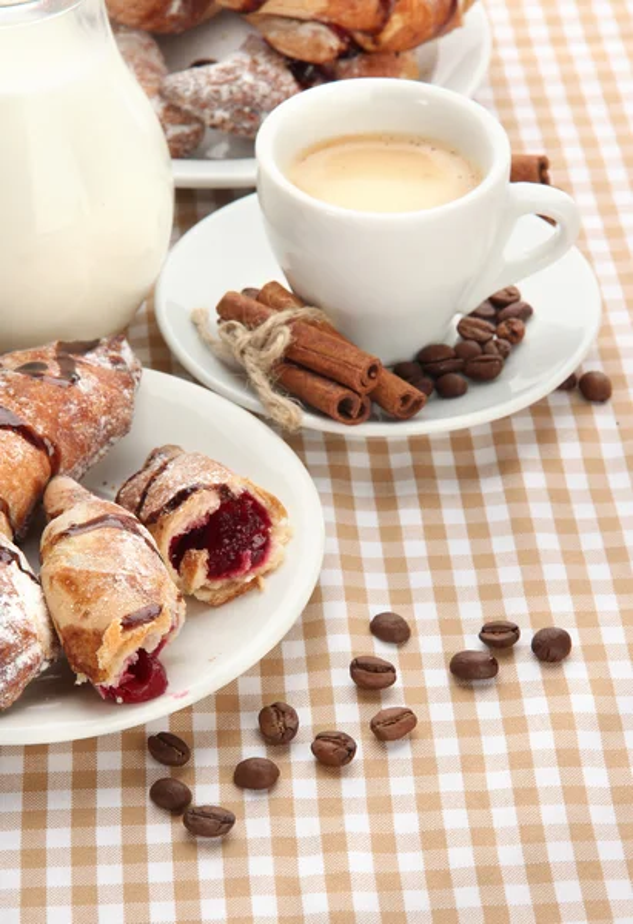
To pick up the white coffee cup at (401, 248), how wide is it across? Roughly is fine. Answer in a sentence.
The physical width of the white coffee cup at (401, 248) comes out to 0.08 m.
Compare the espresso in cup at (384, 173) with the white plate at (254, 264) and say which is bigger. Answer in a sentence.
Looking at the espresso in cup at (384, 173) and the white plate at (254, 264), the one that is larger in reality is the white plate.
